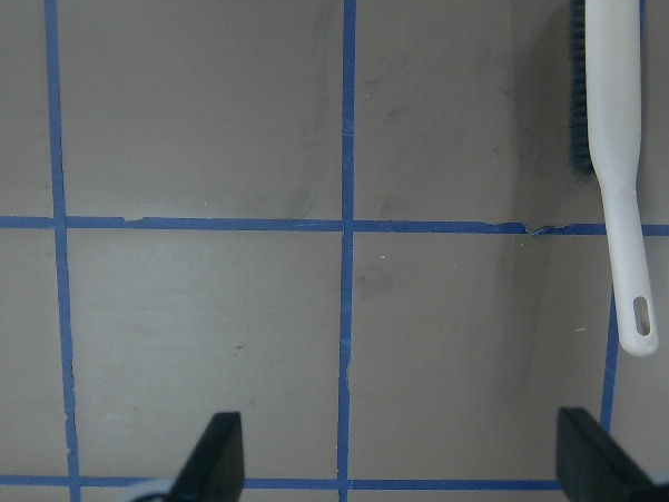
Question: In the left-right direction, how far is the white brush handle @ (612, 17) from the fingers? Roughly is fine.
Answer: right by 0.17 meters

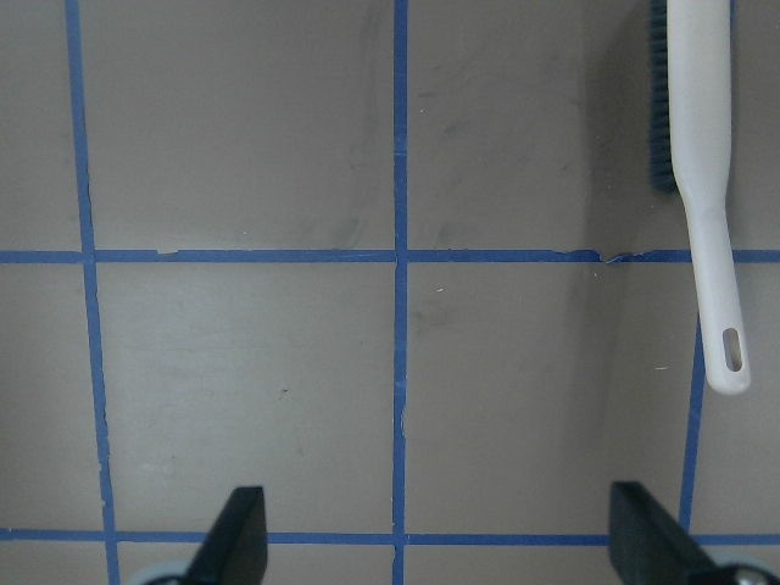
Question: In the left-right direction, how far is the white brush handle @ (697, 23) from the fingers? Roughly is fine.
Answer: right by 0.18 meters

